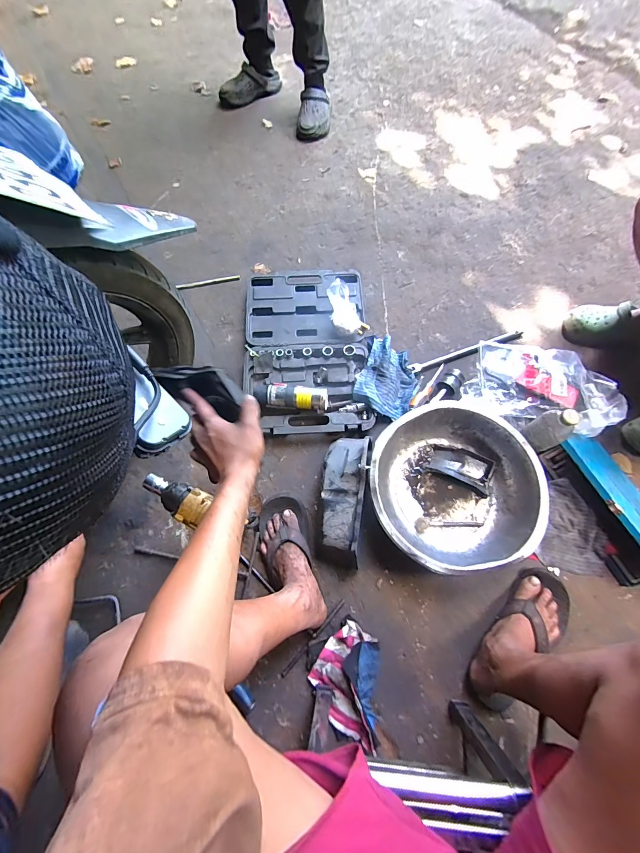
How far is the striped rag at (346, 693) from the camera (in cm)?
65.9
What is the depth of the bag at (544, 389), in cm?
85.0
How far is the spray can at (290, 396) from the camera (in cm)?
82.8
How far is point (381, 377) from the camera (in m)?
0.83
